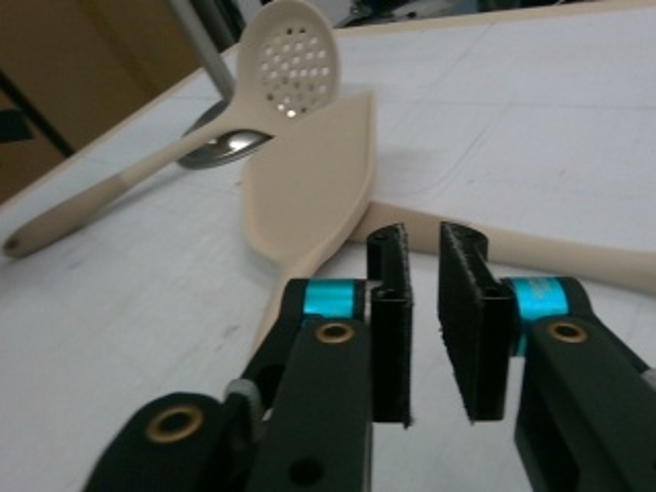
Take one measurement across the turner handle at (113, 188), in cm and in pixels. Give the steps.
Physical size ≈ 20.5 cm
Opposite edges: (5, 254), (220, 125)
Size in pixels = √((220 - 5)² + (254 - 125)²) = 251 px
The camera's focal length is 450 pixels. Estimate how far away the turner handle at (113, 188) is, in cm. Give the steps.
Distance = focal length · physical size / size in pixels = 450 · 20.5 / 251 = 36.8 cm
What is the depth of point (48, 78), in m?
1.569
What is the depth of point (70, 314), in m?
0.285
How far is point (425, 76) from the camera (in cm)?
35.6
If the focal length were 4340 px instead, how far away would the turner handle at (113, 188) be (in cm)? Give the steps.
Distance = focal length · physical size / size in pixels = 4340 · 20.5 / 251 = 354.5 cm
